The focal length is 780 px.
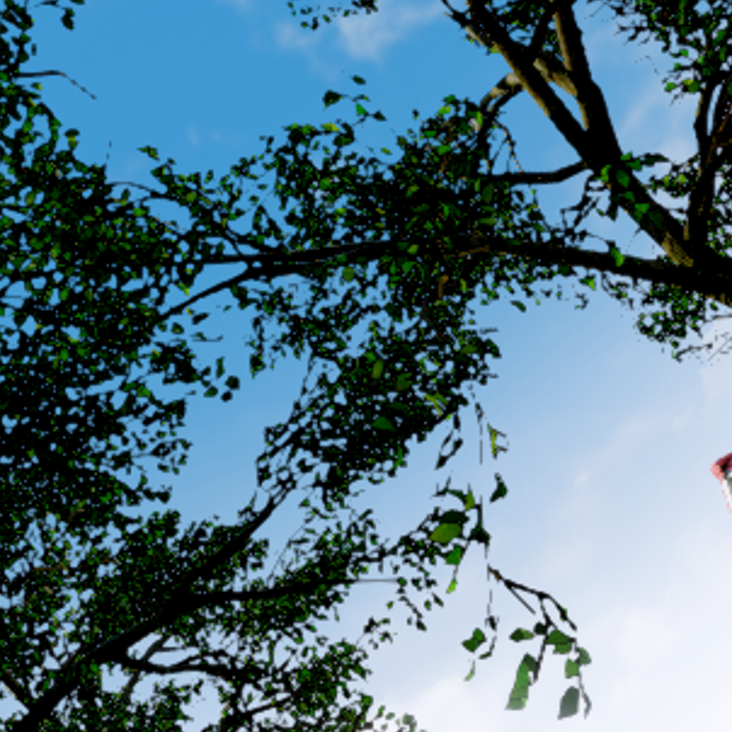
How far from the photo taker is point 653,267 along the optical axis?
9.77 metres

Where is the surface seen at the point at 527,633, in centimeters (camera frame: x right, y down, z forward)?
(91, 147, 464)

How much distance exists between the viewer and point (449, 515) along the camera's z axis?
13.1 ft

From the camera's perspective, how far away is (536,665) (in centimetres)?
448

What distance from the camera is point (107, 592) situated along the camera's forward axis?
743 inches

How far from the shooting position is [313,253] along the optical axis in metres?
8.71

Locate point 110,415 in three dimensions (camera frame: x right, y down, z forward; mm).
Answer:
(-2741, 471, 8421)

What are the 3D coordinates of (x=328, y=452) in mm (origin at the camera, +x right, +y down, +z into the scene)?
(-319, 673, 6671)

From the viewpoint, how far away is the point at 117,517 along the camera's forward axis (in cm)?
885

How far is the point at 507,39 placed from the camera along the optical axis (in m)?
11.4

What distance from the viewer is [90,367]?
7.92m

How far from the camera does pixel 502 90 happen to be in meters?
15.1
